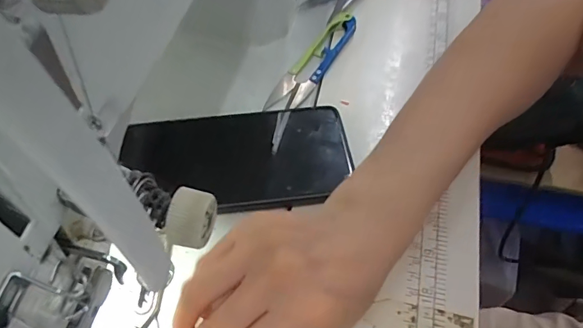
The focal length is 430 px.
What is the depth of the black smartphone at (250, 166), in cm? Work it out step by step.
Edges: (119, 161), (347, 140)
True size across the view ~ 15.9 cm
Size in the image = sqrt((347 - 119)**2 + (161 - 140)**2) = 229 px
Distance from the camera = focal length * true size / size in the image = 430 * 15.9 / 229 = 29.9 cm
